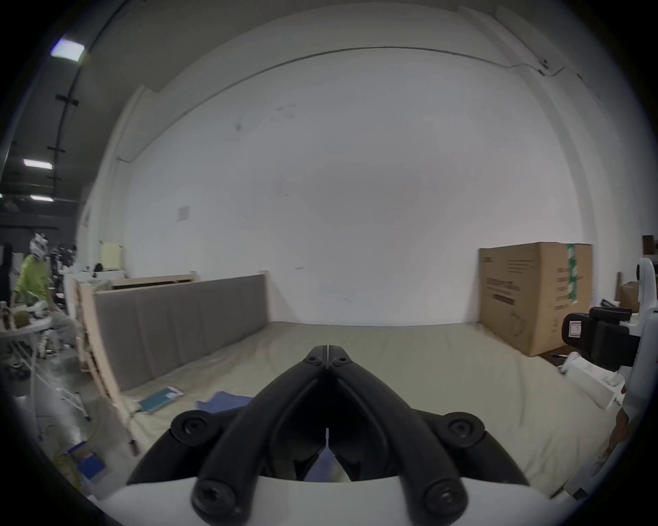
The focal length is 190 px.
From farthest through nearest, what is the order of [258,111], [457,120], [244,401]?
[258,111] → [457,120] → [244,401]

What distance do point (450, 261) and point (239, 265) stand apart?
1590 millimetres

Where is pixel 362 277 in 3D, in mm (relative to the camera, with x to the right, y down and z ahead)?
(217, 89, 1275)

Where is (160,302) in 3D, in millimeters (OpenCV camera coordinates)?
(-661, 153, 563)

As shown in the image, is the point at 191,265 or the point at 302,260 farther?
the point at 191,265

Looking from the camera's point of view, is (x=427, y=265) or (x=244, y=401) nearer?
(x=244, y=401)

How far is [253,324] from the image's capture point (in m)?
1.173

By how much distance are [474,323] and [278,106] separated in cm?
241.3

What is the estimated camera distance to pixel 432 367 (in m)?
0.629

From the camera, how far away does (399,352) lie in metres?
0.806

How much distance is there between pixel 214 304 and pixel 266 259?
636mm

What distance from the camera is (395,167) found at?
1200 millimetres

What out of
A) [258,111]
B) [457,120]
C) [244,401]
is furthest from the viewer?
[258,111]

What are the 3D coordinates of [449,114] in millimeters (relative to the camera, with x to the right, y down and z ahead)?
(962, -1197, 1055)

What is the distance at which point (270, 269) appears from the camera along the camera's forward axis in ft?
4.717

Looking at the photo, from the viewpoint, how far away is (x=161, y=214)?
184.1cm

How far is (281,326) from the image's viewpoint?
128.5 cm

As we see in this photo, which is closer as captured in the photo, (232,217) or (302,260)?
(302,260)

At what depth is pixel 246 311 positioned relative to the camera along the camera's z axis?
1119 mm

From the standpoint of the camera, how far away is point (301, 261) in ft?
4.512

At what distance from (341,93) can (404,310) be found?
72.19 inches

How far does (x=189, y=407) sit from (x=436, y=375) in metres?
0.841

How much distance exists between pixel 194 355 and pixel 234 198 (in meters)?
1.312
